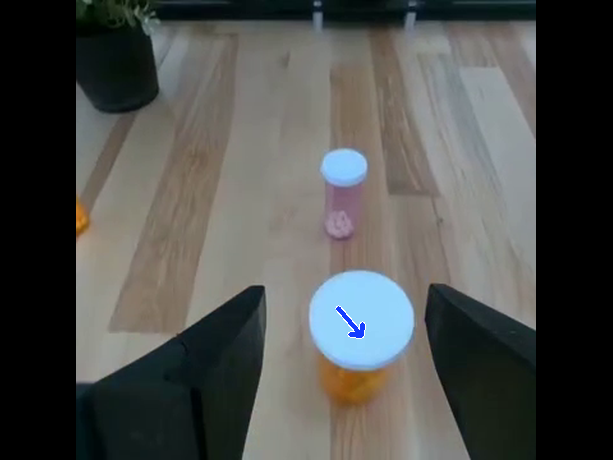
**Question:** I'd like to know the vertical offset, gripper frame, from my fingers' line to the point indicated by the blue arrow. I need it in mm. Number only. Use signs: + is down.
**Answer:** +45

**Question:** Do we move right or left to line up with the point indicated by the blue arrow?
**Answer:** right

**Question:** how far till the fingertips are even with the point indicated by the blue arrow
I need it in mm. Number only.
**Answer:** 51

